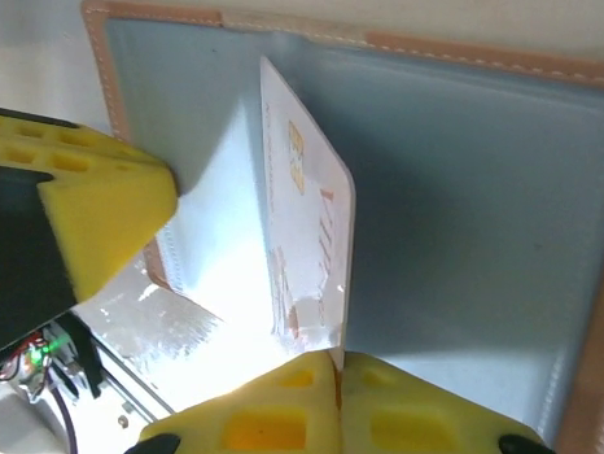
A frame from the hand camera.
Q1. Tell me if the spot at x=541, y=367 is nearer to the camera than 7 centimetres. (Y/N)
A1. N

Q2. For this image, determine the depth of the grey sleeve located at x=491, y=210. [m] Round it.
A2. 0.09 metres

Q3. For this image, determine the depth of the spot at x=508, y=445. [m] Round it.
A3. 0.06 metres

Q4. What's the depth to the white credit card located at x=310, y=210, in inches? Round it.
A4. 4 inches

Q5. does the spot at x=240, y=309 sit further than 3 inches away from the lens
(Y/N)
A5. Y

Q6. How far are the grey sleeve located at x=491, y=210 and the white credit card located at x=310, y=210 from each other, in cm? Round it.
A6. 3 centimetres

